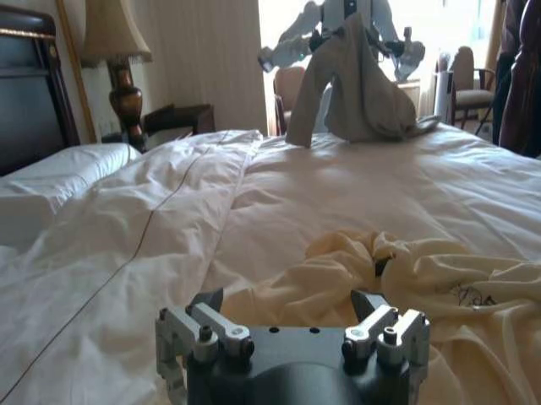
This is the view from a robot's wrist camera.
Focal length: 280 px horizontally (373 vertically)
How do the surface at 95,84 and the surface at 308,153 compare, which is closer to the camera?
The surface at 308,153.
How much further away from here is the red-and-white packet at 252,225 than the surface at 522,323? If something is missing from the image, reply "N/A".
N/A
